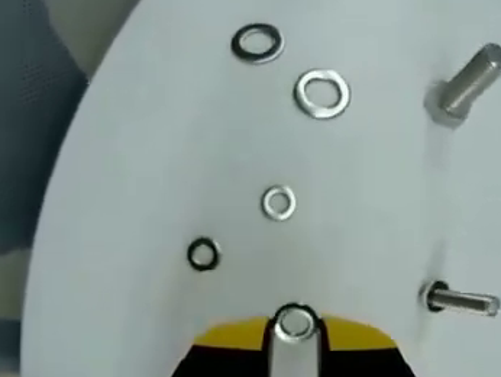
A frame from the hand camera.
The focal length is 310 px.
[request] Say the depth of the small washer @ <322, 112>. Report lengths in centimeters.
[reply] 18.1
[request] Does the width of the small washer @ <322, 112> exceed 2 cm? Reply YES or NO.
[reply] YES
